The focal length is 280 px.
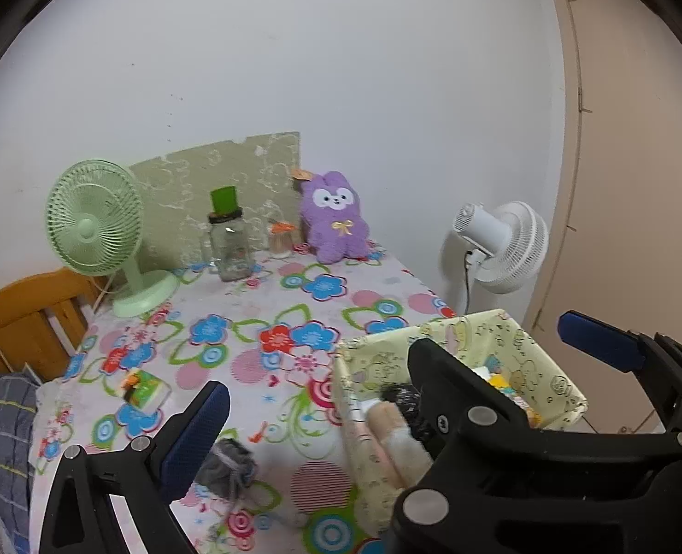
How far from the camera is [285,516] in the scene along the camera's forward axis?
182 millimetres

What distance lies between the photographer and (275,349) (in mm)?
382

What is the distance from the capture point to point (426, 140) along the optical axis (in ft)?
2.31

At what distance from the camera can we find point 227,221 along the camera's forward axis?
0.50 m

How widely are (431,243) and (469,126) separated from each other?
402mm

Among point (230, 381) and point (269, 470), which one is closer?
point (269, 470)

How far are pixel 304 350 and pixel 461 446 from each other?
0.35 meters

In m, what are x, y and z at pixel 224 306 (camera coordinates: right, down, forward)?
(-0.212, 0.050, 0.482)

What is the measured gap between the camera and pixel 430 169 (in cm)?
75.2

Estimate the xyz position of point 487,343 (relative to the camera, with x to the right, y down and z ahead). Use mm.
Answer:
(171, 74, 292)

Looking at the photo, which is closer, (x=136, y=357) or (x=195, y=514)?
(x=195, y=514)

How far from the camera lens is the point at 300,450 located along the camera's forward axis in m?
0.25

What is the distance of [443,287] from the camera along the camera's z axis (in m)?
0.97

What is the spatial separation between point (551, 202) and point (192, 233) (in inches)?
52.16

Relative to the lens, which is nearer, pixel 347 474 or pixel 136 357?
pixel 347 474

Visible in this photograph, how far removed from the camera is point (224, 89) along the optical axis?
0.49 m

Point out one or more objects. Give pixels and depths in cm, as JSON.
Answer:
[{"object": "storage bin", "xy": [550, 373], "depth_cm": 20.1}, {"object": "purple plush", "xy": [336, 225], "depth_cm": 59.4}, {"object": "peach roll", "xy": [393, 437], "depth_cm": 21.8}, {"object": "table", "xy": [250, 313], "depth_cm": 46.1}]

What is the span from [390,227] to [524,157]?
0.62m
